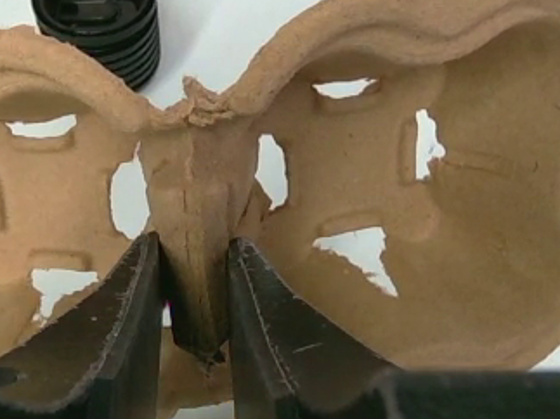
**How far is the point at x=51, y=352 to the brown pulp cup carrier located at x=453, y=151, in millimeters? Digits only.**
136

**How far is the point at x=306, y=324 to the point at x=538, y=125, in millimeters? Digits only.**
103

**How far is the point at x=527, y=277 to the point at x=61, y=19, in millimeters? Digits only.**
395

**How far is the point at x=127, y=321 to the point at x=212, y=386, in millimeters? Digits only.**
72

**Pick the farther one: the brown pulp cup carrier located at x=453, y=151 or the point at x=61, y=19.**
point at x=61, y=19

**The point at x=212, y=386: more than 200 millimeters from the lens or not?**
No.

